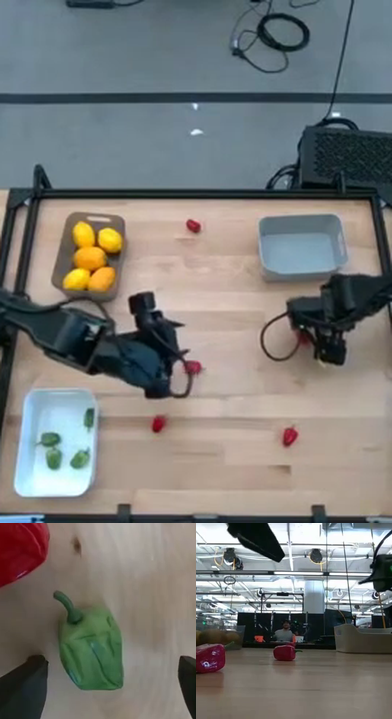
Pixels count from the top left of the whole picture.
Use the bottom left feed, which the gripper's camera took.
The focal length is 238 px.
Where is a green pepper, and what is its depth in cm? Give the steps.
Pixel: (92, 652)
Edge pixels: (59, 643), (121, 637)
Apparent size = sqrt((121 - 59)^2 + (643 - 637)^2) = 62 px
Physical size: about 2.2 cm
Depth = focal length * physical size / apparent size = 238 * 2.2 / 62 = 8.4 cm
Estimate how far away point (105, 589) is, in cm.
10.1
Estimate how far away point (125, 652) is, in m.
0.115
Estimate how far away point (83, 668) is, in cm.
8.7
